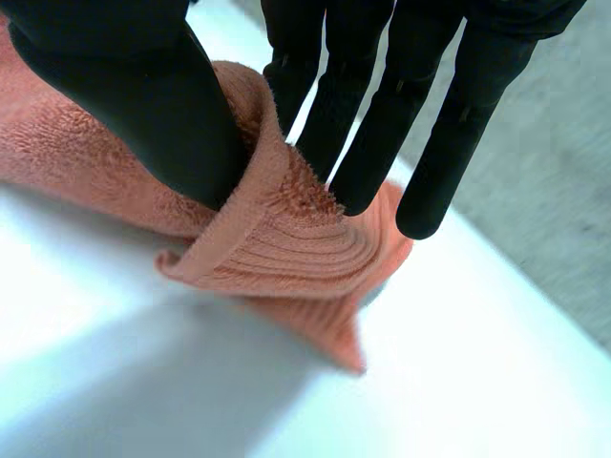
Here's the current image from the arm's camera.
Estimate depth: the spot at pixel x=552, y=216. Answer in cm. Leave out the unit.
53.4
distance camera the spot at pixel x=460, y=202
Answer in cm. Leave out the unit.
60.0
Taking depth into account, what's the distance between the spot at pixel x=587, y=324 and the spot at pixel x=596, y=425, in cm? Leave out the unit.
23.2
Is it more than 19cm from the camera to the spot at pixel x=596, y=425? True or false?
True.
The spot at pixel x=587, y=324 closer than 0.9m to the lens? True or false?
True.
